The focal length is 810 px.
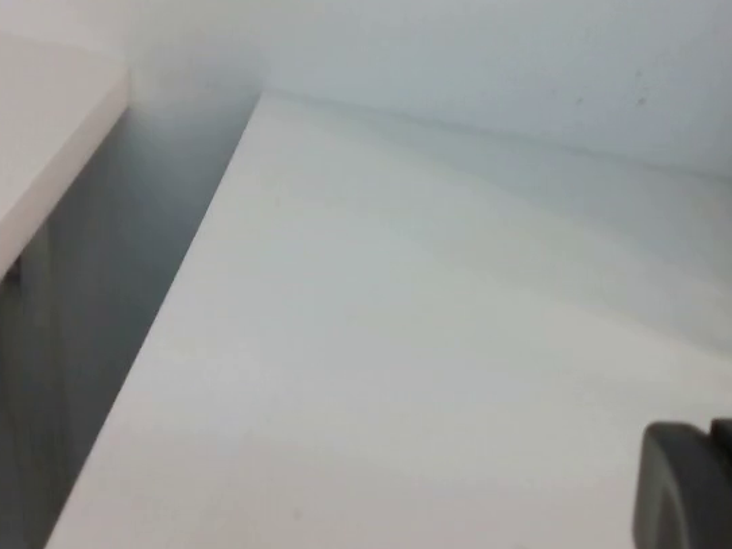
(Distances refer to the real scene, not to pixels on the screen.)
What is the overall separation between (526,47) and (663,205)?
147 mm

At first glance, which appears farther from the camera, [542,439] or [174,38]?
[174,38]

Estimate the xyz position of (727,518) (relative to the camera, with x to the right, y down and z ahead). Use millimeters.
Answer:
(37, 25, 83)

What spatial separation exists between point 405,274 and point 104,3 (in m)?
0.307

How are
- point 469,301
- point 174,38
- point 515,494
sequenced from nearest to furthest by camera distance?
1. point 515,494
2. point 469,301
3. point 174,38

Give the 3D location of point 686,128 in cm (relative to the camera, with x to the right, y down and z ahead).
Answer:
(23.5, -10.7, 59.6)

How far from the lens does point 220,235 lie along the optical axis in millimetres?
437

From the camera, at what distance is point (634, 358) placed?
1.368 ft

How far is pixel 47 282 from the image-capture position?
631mm

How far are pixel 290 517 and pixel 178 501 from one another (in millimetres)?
40

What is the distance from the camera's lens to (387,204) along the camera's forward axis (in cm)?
50.0

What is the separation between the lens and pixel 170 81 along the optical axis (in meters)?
0.604

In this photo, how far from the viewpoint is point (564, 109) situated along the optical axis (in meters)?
0.594

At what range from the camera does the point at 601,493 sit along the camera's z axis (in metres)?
0.335

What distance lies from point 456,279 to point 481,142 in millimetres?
189

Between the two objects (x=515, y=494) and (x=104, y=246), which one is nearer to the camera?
(x=515, y=494)

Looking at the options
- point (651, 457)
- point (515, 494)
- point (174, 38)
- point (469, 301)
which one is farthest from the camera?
point (174, 38)

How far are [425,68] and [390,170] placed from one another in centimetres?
9.7

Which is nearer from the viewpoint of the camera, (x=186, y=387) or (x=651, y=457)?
(x=651, y=457)

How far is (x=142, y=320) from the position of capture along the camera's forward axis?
2.438 ft

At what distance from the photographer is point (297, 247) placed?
44.1 cm

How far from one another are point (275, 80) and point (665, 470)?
21.06 inches

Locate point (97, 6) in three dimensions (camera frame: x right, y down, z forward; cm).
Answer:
(-18.6, -18.7, 57.5)
